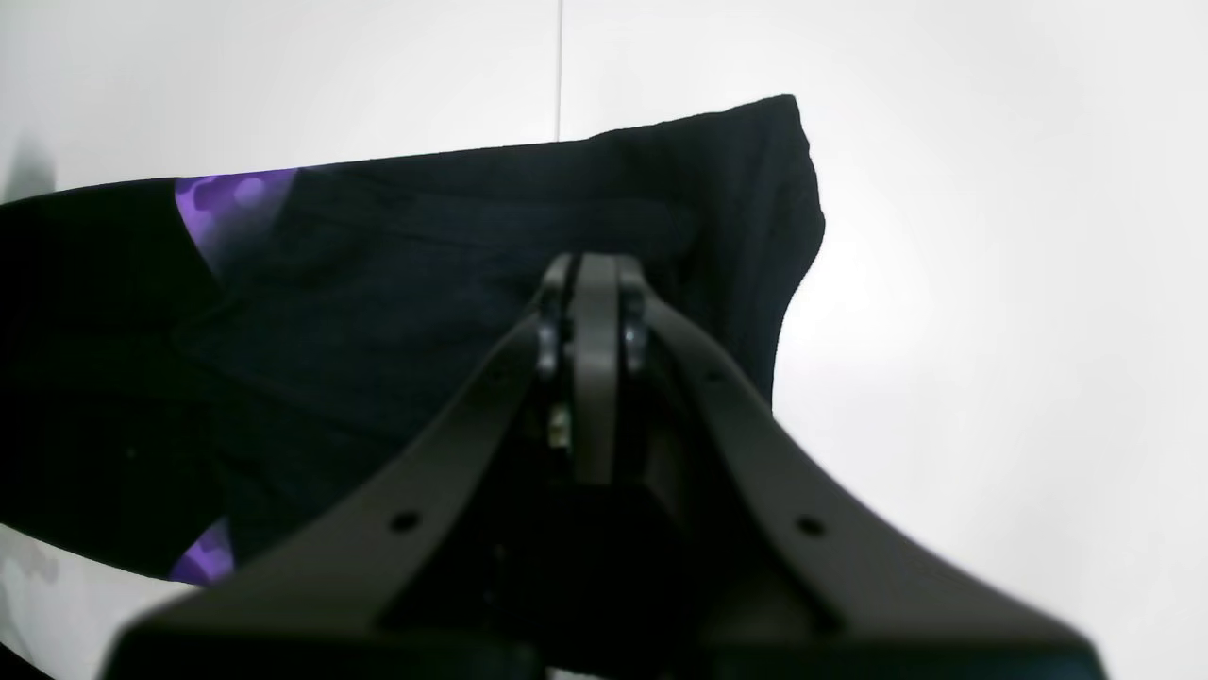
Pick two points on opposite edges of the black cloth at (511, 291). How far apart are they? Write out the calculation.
Actual span ≈ 26.0 cm
Edge pixels: (187, 390), (818, 199)
Span in pixels = √((818 − 187)² + (390 − 199)²) = 659 px
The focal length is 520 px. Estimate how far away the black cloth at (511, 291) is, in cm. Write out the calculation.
Distance = focal length × actual span / span in pixels = 520 × 26.0 / 659 = 20.5 cm
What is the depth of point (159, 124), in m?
0.250
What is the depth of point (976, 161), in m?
0.175
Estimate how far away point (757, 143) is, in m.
0.172
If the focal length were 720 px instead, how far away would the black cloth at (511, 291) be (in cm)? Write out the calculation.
Distance = focal length × actual span / span in pixels = 720 × 26.0 / 659 = 28.4 cm
